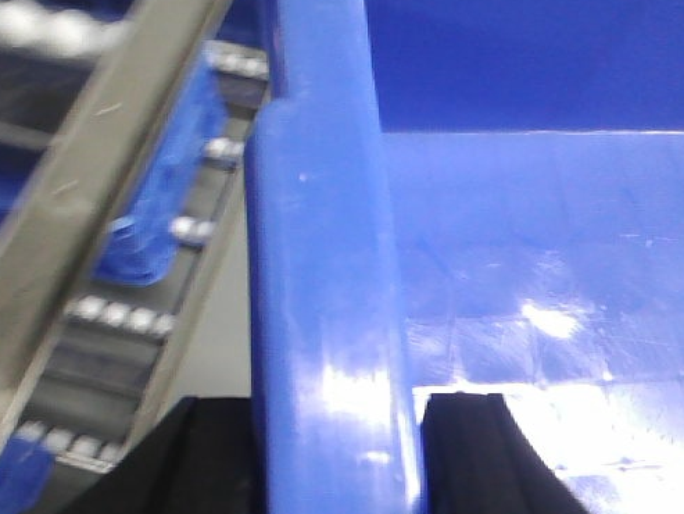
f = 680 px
Let me know whether the blue bin at (318, 213) is farther from the camera than 44 mm. True or false? true
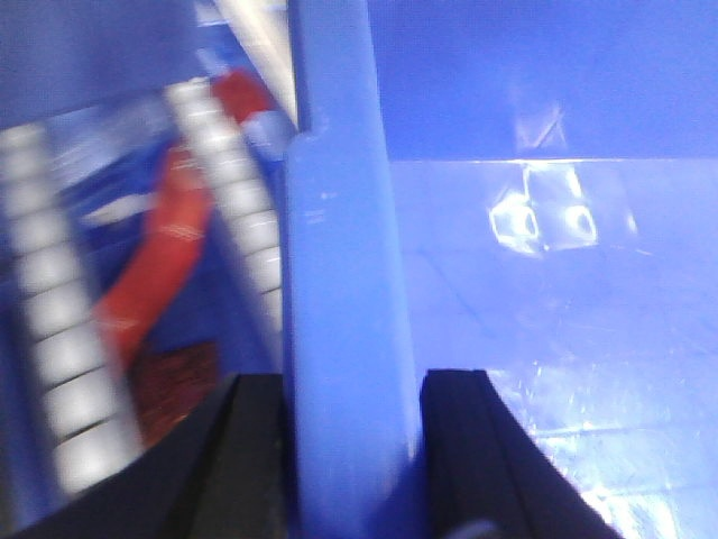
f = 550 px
Let me know whether the spot at pixel (406, 463) is farther from the camera than 50 mm. True or false? true
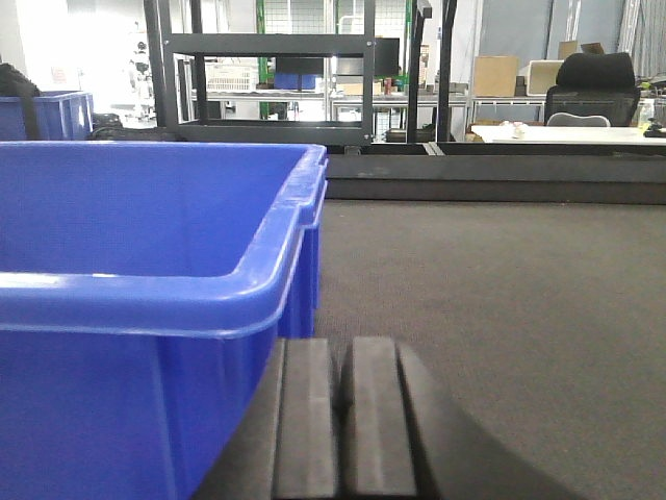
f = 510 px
Let me know whether the spot at pixel (198, 65) is farther from the camera than 1500 mm. True or false? true
